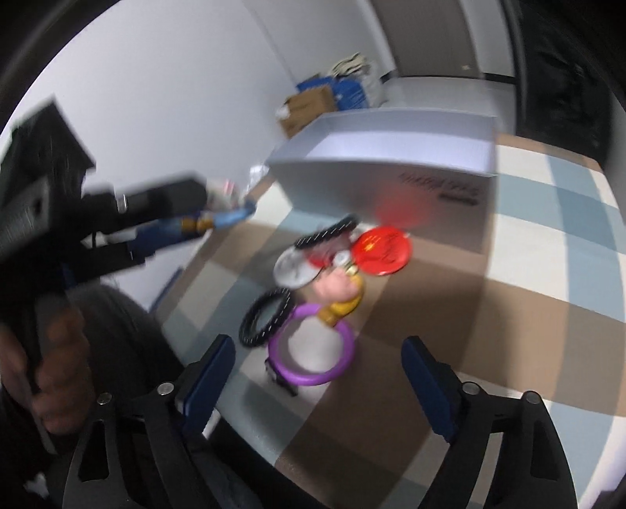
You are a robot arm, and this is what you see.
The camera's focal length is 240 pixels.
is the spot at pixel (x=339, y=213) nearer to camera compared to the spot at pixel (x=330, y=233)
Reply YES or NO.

NO.

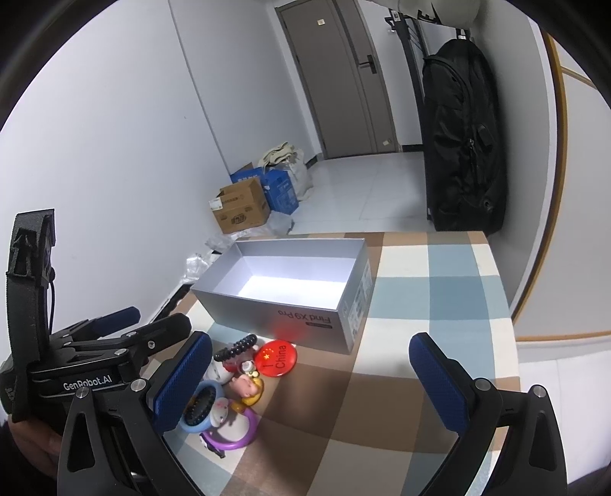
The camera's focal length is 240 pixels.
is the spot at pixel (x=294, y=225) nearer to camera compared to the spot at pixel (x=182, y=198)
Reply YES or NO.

NO.

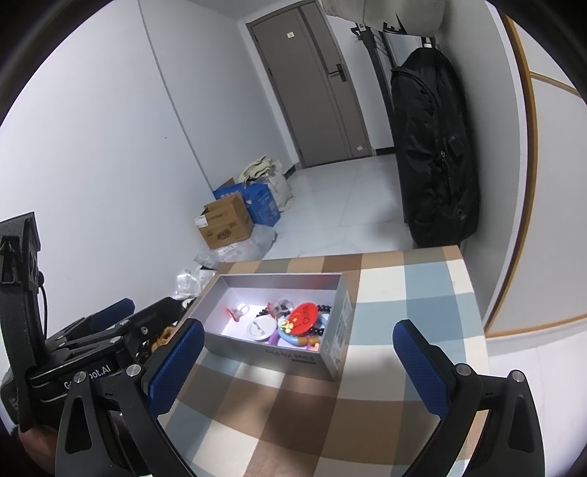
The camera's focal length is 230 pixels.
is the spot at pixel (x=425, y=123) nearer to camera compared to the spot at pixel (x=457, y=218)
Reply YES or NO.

YES.

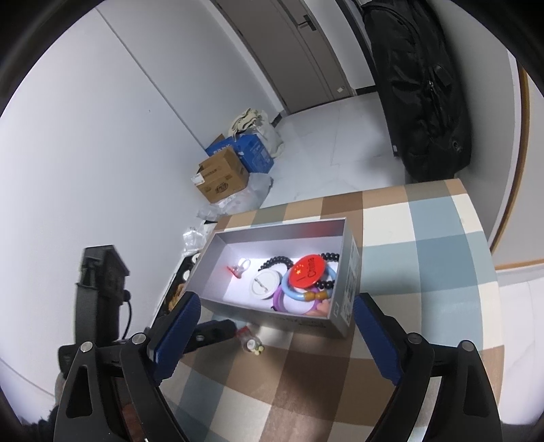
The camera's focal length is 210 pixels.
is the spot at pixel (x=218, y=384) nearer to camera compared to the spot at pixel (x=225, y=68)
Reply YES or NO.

YES.

